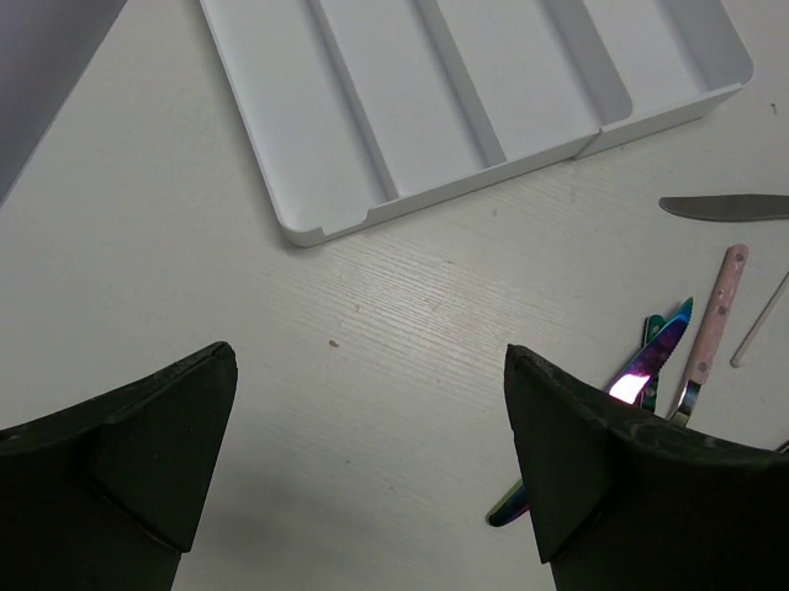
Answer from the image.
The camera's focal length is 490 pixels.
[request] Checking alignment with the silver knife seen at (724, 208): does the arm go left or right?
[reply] Right, judging by the image.
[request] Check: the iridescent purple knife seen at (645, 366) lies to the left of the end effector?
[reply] No.
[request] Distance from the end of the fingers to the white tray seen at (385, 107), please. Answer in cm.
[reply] approx 26.8cm
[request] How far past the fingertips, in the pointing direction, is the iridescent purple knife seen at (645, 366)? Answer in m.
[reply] About 0.100m.
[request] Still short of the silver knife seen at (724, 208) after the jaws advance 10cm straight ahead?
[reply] Yes.
